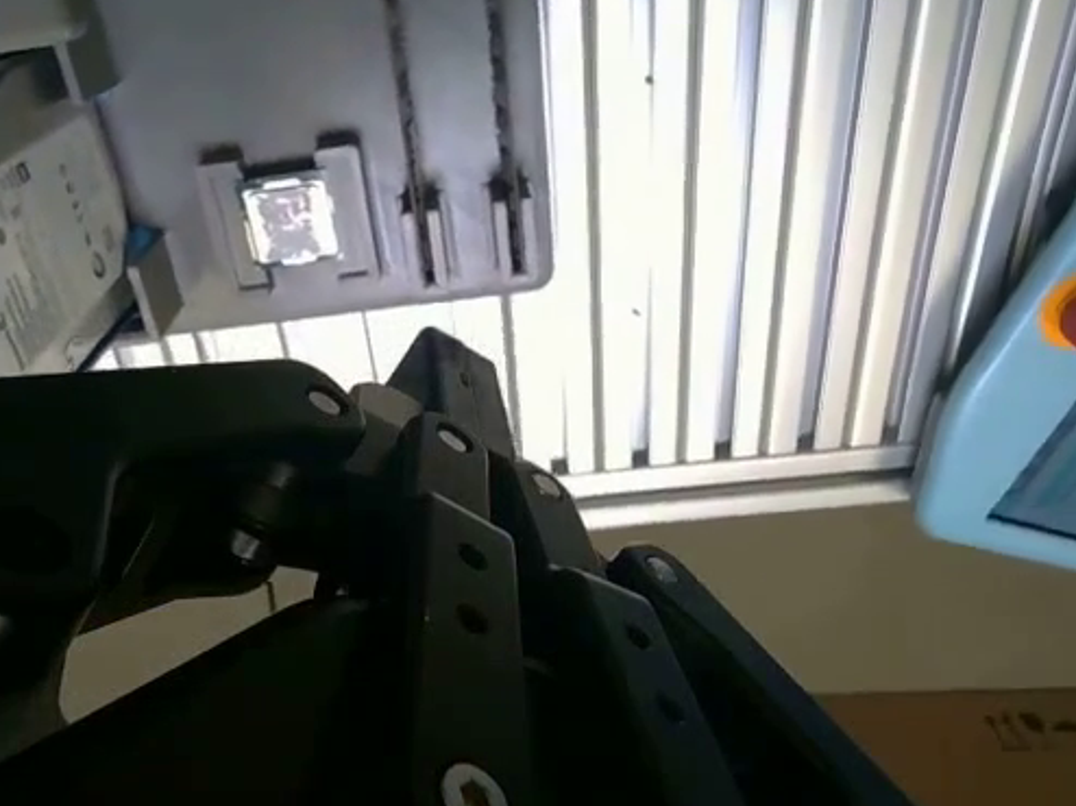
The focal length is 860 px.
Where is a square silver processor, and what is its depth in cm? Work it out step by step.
Location: (290, 212)
Opposite edges: (282, 177), (298, 265)
Apparent span = √((298 - 282)² + (265 - 177)²) = 89 px
Real span ≈ 3.5 cm
Distance = focal length · real span / apparent span = 860 · 3.5 / 89 = 33.8 cm
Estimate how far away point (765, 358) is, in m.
0.39
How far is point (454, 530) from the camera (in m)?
0.09
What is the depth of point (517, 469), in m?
0.12
